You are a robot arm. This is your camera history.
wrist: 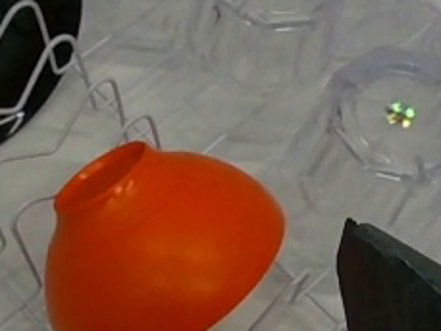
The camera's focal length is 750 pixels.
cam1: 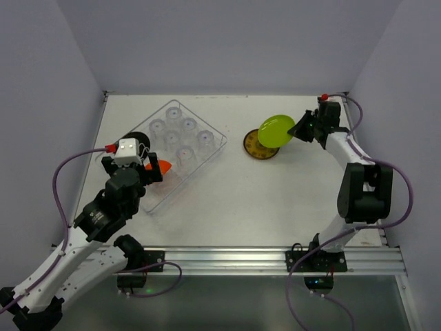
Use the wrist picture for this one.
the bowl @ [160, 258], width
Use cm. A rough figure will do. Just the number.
10
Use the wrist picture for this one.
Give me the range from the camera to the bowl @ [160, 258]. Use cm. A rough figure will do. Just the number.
29
